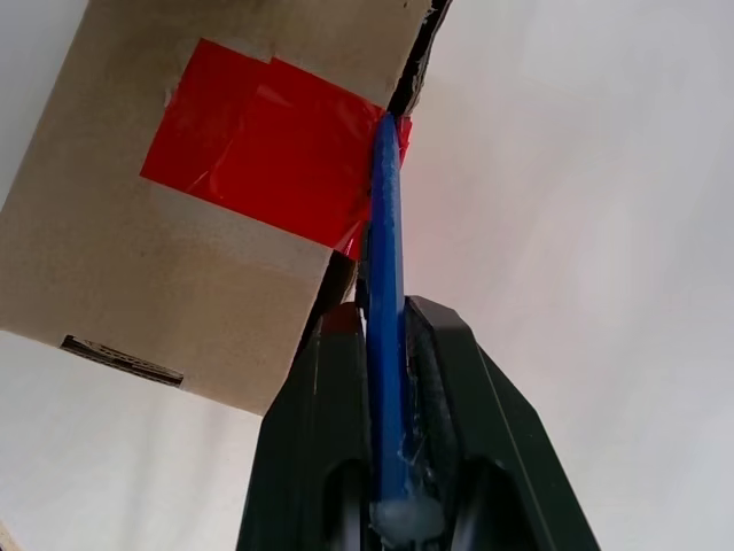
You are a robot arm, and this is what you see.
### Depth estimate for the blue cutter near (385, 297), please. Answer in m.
About 0.082 m.

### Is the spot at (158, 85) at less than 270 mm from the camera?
Yep.

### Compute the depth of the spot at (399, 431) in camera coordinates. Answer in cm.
About 6.6 cm.

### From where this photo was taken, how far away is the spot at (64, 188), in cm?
About 10.9 cm.

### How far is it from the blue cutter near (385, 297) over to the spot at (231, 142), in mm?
About 63 mm.

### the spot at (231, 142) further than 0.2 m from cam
Nope.

